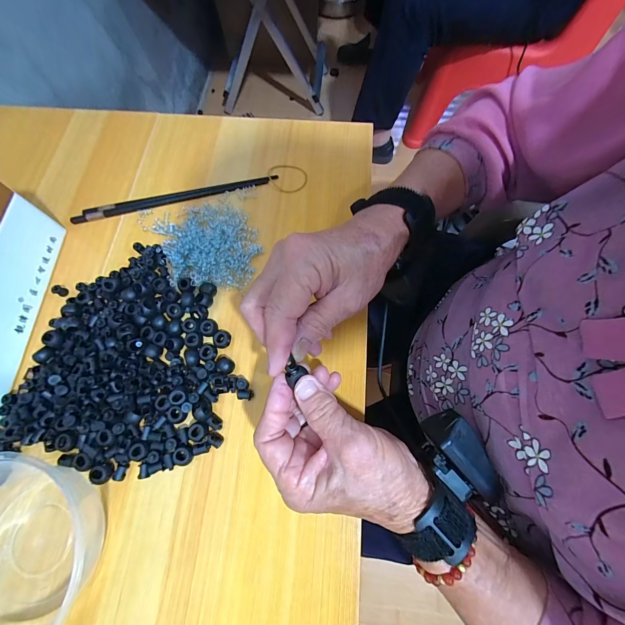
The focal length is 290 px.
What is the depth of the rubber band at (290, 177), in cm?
36.5
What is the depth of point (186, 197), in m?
0.351
